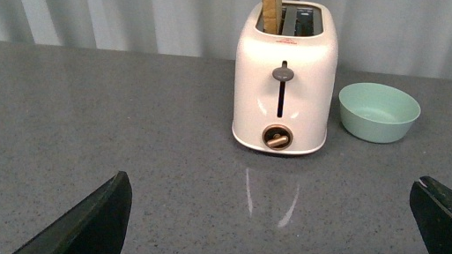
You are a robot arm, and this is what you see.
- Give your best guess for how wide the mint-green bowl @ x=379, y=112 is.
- roughly 4.5 inches
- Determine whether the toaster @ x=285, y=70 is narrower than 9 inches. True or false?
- true
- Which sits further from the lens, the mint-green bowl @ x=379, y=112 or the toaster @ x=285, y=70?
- the mint-green bowl
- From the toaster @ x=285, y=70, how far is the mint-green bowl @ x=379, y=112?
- roughly 10.7 inches
